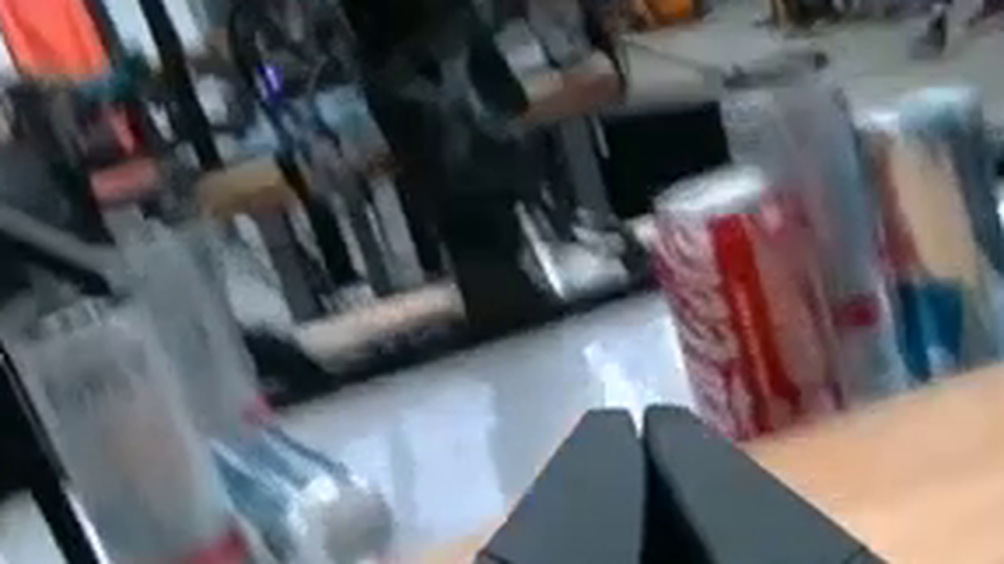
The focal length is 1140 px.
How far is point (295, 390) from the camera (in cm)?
77.2
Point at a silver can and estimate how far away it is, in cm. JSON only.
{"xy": [788, 120], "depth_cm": 49.8}
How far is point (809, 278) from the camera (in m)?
0.49
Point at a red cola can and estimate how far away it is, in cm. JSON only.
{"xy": [739, 285], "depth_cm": 46.8}
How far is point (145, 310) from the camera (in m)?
0.48
